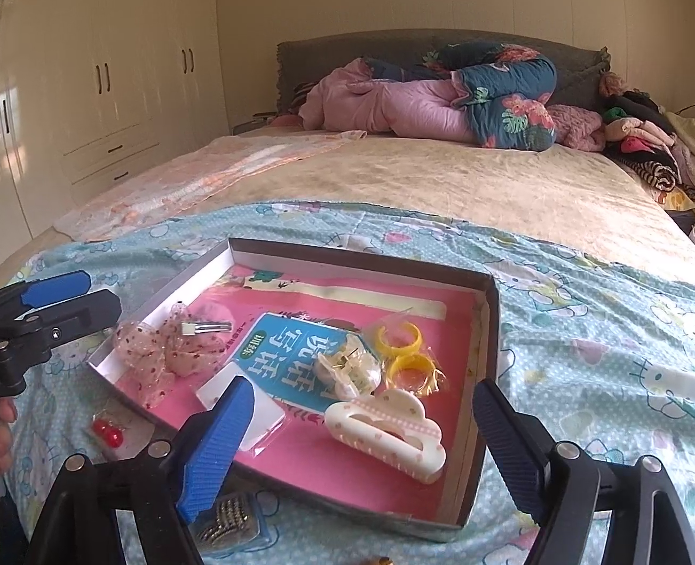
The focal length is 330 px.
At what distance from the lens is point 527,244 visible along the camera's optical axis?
0.39 m

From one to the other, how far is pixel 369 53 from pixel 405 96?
3.239ft

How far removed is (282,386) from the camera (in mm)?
233

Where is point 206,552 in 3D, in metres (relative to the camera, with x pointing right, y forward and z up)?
(-0.079, 0.119, -0.144)

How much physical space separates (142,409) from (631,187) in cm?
115.1

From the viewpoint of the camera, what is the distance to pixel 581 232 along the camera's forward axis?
0.44 m

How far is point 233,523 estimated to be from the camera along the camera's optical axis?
0.13 meters

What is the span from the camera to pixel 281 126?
1.68 m

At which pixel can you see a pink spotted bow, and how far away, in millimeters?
(164, 347), 241 millimeters

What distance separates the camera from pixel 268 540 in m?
0.14

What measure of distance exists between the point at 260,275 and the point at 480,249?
0.875 feet

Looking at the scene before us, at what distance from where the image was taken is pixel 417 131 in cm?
108.7

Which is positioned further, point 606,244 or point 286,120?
point 286,120

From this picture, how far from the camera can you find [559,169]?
2.561 ft

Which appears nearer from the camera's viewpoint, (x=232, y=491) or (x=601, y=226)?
(x=232, y=491)

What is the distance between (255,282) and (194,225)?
0.24 m

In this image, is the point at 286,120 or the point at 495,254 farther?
the point at 286,120

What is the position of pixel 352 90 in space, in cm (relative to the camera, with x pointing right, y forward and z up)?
(1.1, 125.7, 83.9)

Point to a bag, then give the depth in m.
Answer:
[108,432], 0.176 m

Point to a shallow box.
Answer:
(489,331)
